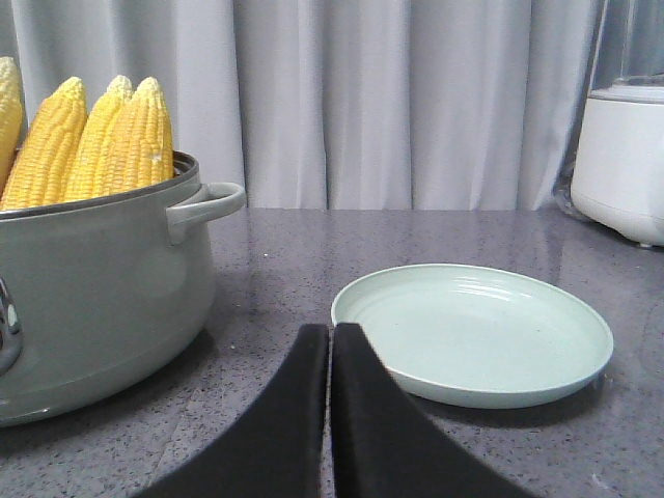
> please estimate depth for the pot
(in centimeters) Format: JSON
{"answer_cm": 29.0}
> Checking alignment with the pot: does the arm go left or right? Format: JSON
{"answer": "left"}
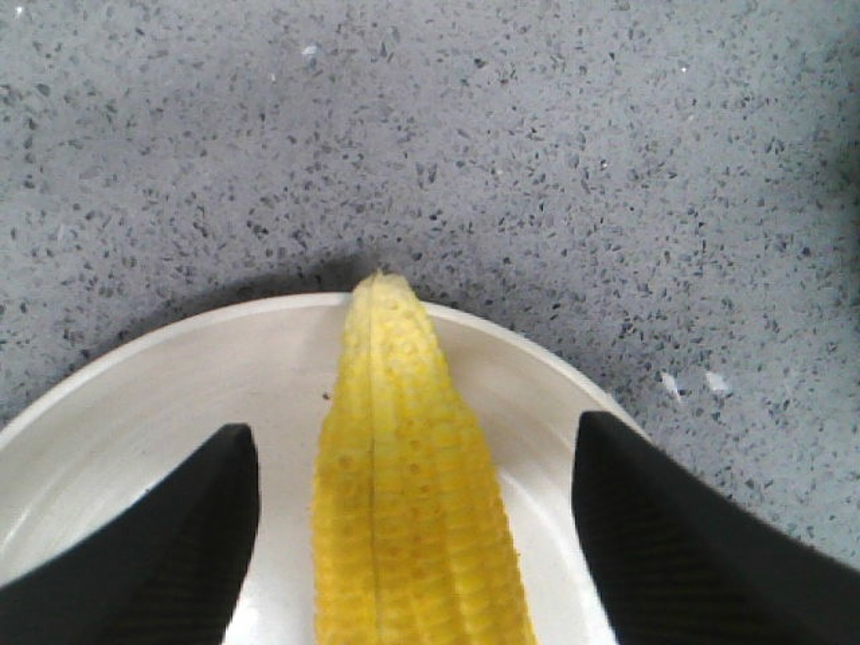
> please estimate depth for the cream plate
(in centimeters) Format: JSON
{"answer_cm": 15.9}
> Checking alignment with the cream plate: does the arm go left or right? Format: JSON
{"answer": "left"}
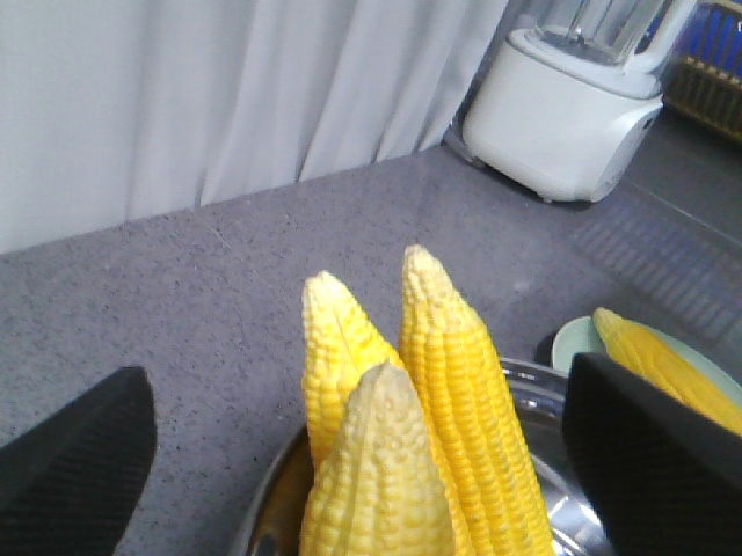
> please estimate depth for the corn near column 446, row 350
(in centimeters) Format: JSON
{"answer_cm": 22.7}
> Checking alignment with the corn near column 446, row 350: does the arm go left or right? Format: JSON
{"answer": "right"}
